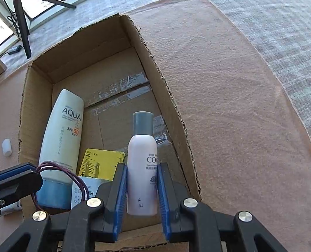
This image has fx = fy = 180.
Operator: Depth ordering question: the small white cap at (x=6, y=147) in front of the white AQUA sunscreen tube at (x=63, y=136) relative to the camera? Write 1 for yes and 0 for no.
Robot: 0
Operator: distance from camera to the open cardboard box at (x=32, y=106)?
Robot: roughly 20.4 cm
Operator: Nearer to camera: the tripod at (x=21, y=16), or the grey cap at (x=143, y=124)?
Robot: the grey cap
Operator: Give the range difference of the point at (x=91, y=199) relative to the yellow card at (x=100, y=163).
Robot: roughly -11.3 cm
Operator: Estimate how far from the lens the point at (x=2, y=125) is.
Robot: roughly 27.3 cm
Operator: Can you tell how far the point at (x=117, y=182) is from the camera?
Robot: roughly 9.5 cm
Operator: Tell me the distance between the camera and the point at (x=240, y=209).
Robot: roughly 15.5 cm
